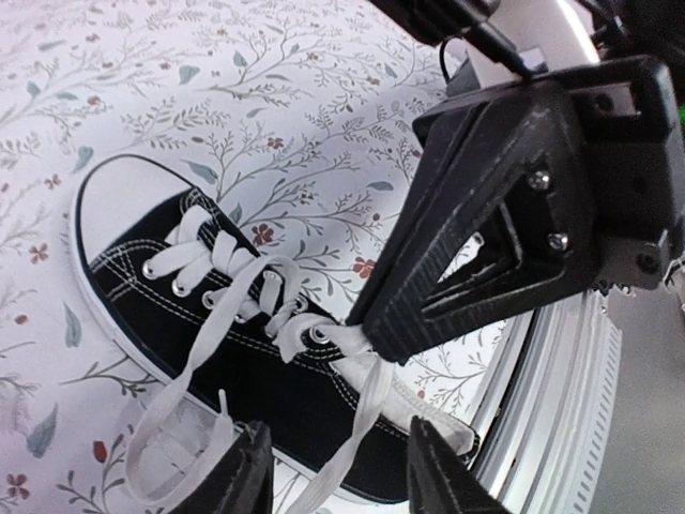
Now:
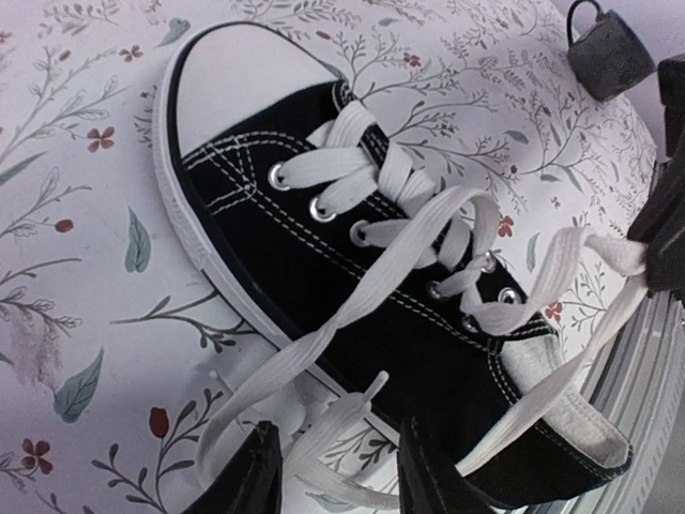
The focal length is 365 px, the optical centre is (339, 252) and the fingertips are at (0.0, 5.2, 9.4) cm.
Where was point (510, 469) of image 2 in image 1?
[374, 466]
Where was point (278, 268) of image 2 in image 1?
[158, 332]
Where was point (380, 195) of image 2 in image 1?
[216, 271]
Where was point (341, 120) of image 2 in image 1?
[184, 222]
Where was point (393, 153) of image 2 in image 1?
[219, 240]
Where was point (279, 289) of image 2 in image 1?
[161, 347]
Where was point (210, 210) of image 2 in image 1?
[110, 298]
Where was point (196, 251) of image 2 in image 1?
[107, 327]
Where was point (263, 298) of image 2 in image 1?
[152, 355]
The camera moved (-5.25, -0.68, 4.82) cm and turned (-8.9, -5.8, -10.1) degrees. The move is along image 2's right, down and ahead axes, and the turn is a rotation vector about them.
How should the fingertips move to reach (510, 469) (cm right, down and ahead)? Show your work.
Same point in image 1: (374, 466)
Lens distortion: too large to triangulate
Estimated depth ~ 11.7 cm
Right of the camera ~ 6.8 cm
Down from the camera ~ 8.7 cm
Offset = (right, down, depth) - fingertips = (6.8, 8.7, 11.7) - (0.0, 5.2, 9.4) = (6.8, 3.5, 2.3) cm
Between the fingers? no
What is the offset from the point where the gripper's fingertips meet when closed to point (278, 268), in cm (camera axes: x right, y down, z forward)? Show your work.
Same point in image 1: (158, 332)
Lens distortion: too large to triangulate
Estimated depth ~ 11.6 cm
Right of the camera = (x - centre x) * depth / focal length = (278 - 339) * 11.6 / 365 = -1.9 cm
Down from the camera = (y - centre y) * depth / focal length = (268 - 252) * 11.6 / 365 = 0.5 cm
Offset = (right, down, depth) - fingertips = (-1.9, 0.5, 11.6) - (0.0, 5.2, 9.4) = (-1.9, -4.7, 2.2) cm
Between the fingers? no
